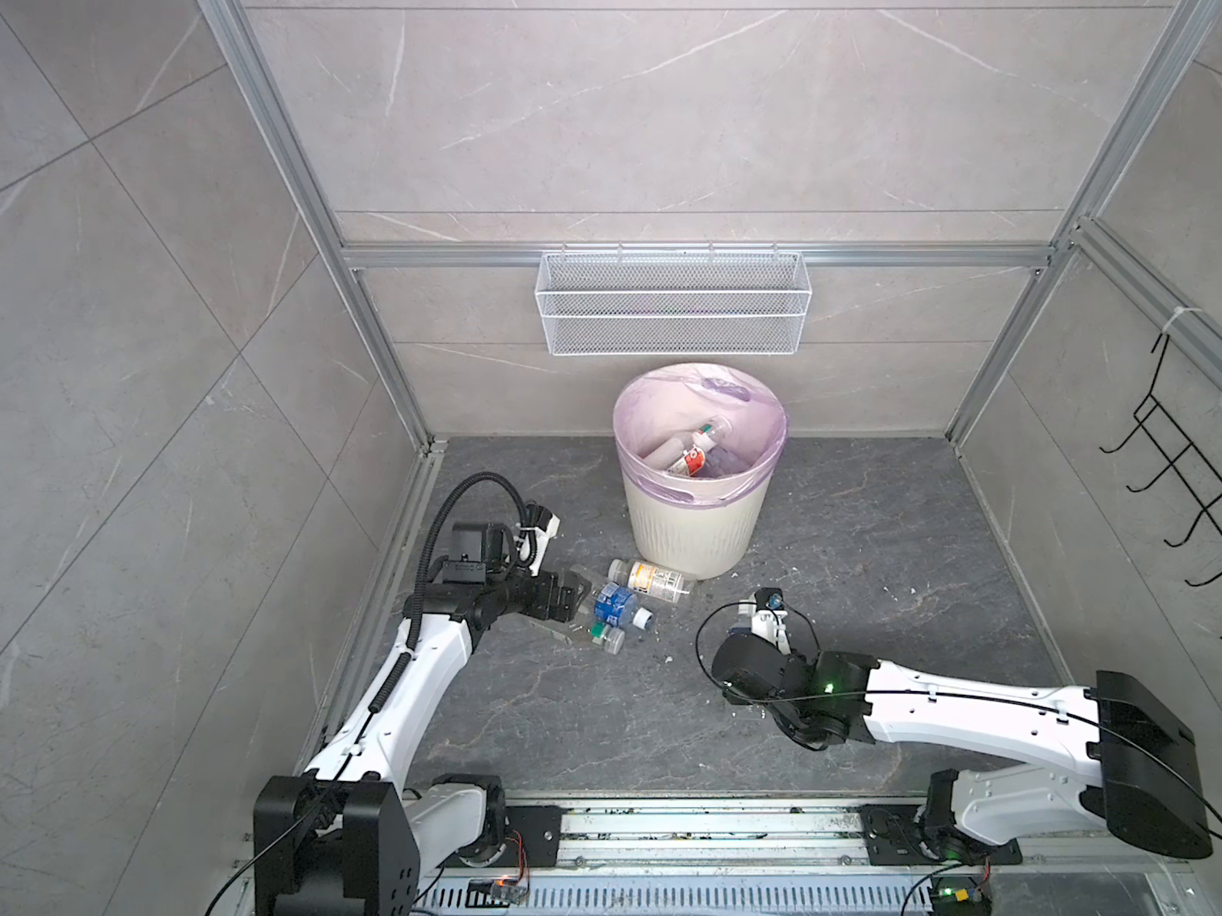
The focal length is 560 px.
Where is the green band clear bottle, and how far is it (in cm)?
(613, 639), 88.6 cm
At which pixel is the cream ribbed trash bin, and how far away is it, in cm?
(716, 542), 90.0 cm
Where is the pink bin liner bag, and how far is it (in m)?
(686, 433), 0.979 m
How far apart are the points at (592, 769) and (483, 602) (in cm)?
36.4
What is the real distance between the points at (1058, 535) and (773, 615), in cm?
62.9
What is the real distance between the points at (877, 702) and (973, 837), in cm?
25.5
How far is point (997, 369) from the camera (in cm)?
109.9
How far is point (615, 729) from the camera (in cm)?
84.4
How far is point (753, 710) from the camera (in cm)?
86.1
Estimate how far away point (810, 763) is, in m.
0.813
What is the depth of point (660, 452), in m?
0.956
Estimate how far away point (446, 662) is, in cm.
53.8
